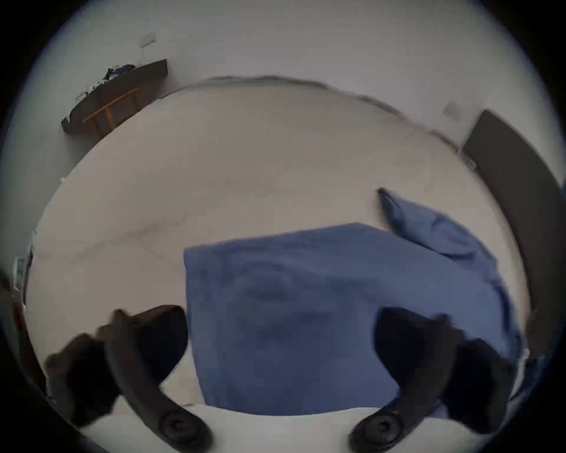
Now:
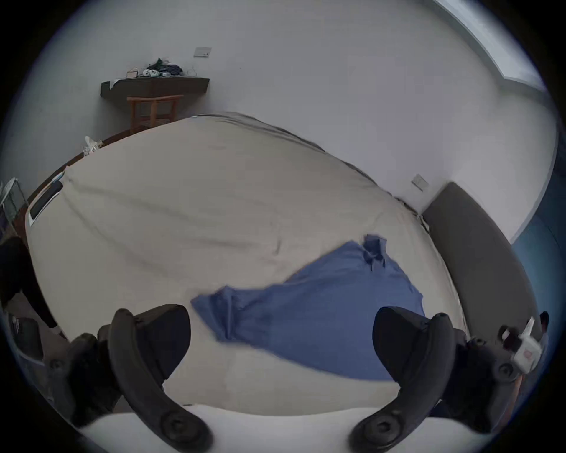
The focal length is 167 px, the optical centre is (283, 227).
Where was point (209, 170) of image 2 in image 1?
[147, 159]
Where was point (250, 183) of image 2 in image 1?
[214, 151]
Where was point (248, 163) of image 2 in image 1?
[215, 121]
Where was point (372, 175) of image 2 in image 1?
[397, 107]
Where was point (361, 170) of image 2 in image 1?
[383, 103]
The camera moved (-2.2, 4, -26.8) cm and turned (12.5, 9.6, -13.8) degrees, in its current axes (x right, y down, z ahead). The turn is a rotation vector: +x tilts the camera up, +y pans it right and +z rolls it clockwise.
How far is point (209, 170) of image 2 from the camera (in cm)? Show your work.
In image 1: (147, 159)
Lens distortion: too large to triangulate
Depth ≈ 47.9 cm
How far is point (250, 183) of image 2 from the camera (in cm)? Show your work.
In image 1: (214, 151)
Lens distortion: too large to triangulate
Depth ≈ 51.1 cm
